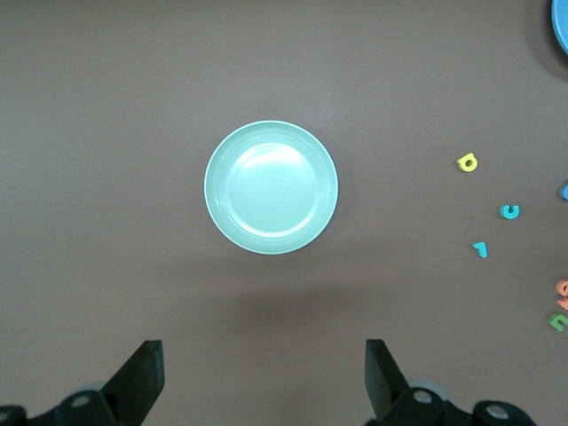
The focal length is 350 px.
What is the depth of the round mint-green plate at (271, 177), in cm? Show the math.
Physical size ≈ 19.6 cm
Edges: (223, 140), (318, 234)
Size in the image = √((318 - 223)² + (234 - 140)²) = 134 px
Depth = focal length × physical size / size in the image = 350 × 19.6 / 134 = 51.2 cm
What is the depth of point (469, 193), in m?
0.53
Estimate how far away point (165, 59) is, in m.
0.51
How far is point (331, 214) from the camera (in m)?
0.51
